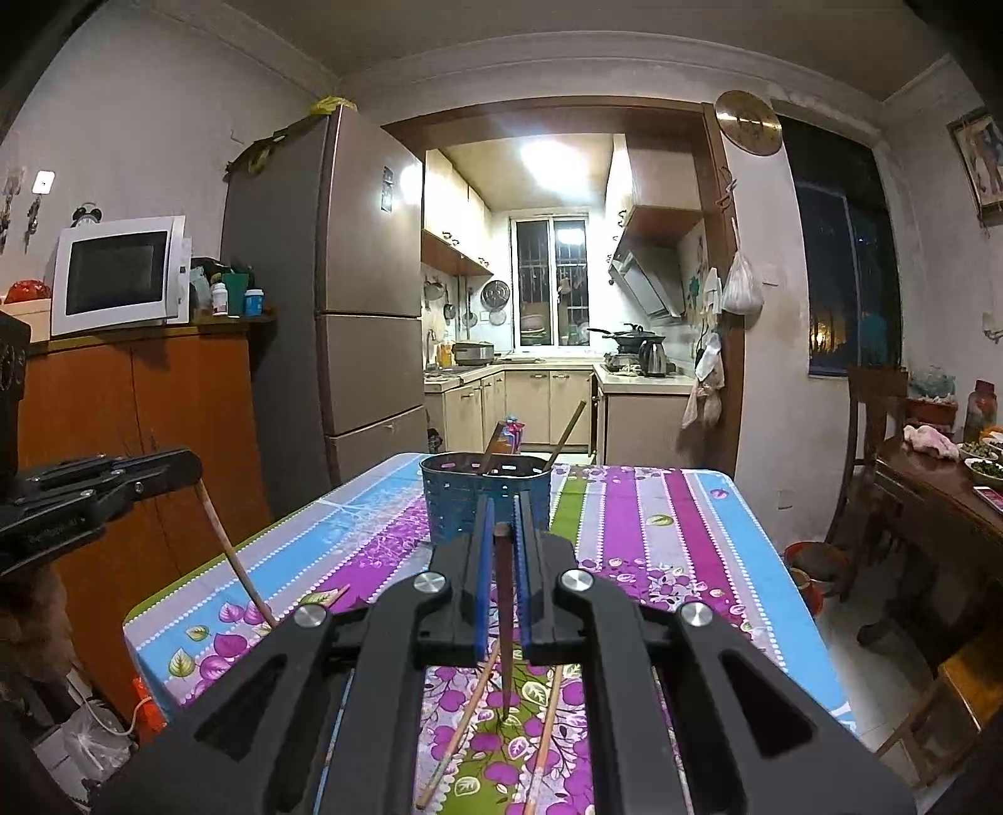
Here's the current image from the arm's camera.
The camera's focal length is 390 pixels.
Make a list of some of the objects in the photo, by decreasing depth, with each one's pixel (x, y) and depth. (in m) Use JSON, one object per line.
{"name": "black wok", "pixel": [630, 341], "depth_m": 2.277}
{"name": "silver kettle", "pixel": [653, 361], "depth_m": 2.070}
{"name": "white plastic bag", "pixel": [742, 294], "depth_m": 1.249}
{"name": "brown refrigerator", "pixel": [325, 216], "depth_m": 0.909}
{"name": "blue plastic basket", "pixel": [453, 484], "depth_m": 0.418}

